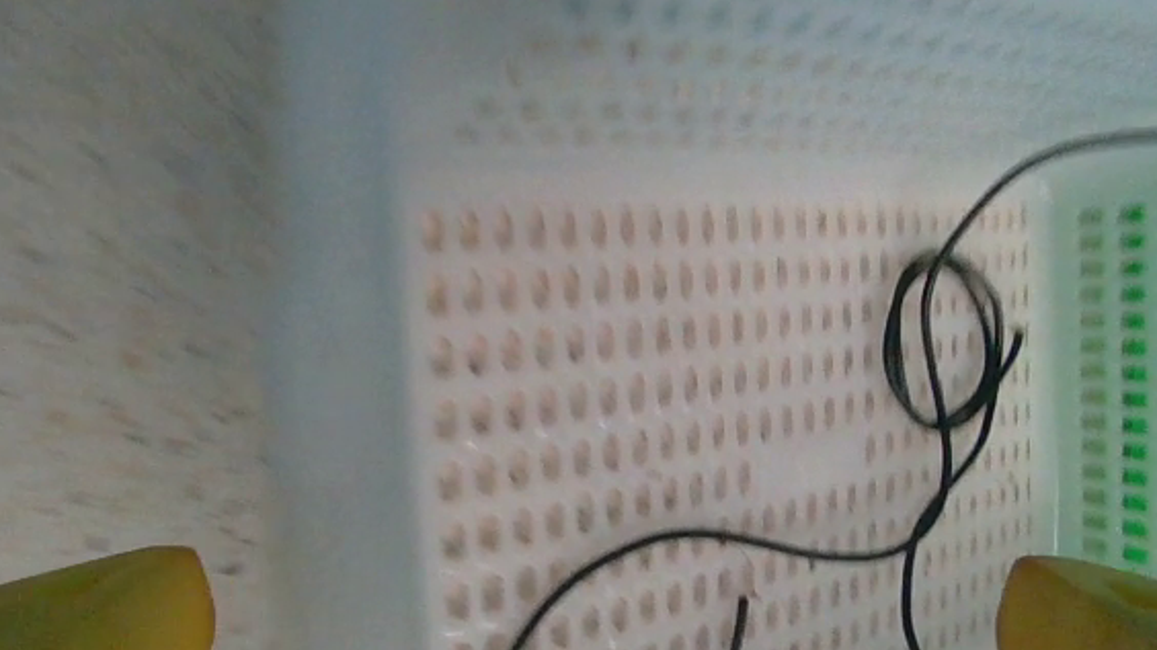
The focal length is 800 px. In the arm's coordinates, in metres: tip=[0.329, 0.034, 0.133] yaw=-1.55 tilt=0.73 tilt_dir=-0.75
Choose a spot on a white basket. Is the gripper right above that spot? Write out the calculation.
White basket: pixel (565, 249)
Spot straight below the gripper: (356, 457)
Offset right in the picture ≈ 0.053 m
Offset up in the picture ≈ 0.051 m
Picture right, in the arm's axes = (cos(yaw), sin(yaw)) = (cos(-1.55), sin(-1.55)) = (0.021, -1.000)
Picture up, in the arm's axes = (-sin(yaw), cos(yaw)) = (1.000, 0.021)
Move = offset right * picture right + offset up * picture up = 0.053 * (0.021, -1.000) + 0.051 * (1.000, 0.021) = (0.052, -0.052) m
Target = tip + move = (0.329, 0.034) + (0.052, -0.052) = (0.381, -0.018) m
Distance to move = sqrt(0.052^2 + (-0.052)^2) = 0.074 m
Lined up (within 0.02 m)? 0.074 >= 0.02, so no
